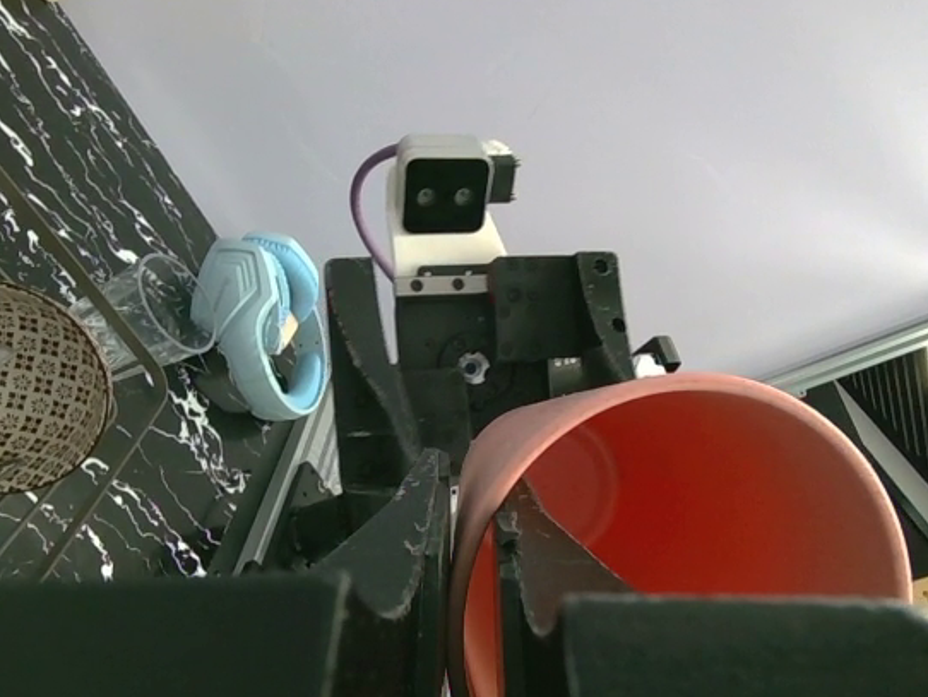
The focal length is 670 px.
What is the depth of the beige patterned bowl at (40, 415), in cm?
36.2
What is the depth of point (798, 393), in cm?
99.9
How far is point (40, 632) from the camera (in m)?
0.03
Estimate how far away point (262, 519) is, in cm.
66.8
